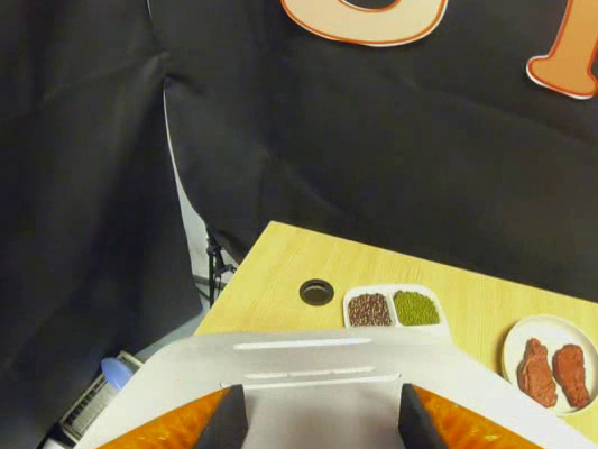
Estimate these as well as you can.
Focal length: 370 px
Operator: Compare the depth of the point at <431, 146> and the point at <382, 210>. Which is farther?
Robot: point at <382, 210>
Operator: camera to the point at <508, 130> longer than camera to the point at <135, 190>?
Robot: No.
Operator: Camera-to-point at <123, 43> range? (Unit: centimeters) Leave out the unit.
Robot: 59.0
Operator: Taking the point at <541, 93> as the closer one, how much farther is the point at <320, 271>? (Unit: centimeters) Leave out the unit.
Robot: 18.9
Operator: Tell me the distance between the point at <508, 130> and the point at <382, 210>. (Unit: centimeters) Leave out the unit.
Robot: 32.4
